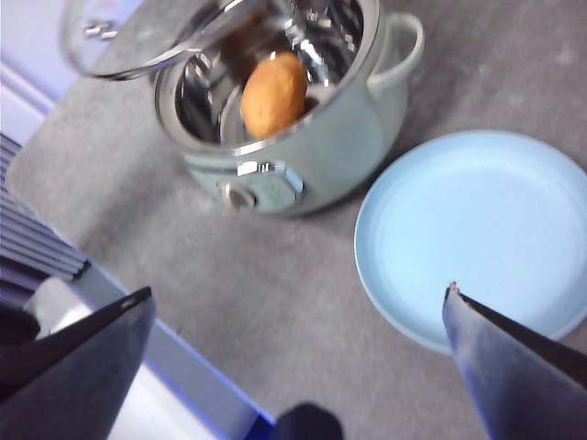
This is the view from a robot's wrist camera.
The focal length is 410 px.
1. Hit the plate near <480, 210> from its left side, as seen in the image: would it move toward the picture's middle? Answer in JSON.
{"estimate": "no"}
2. Is the plate near <480, 210> closest to the left or right edge of the photo? Answer in JSON.
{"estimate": "right"}
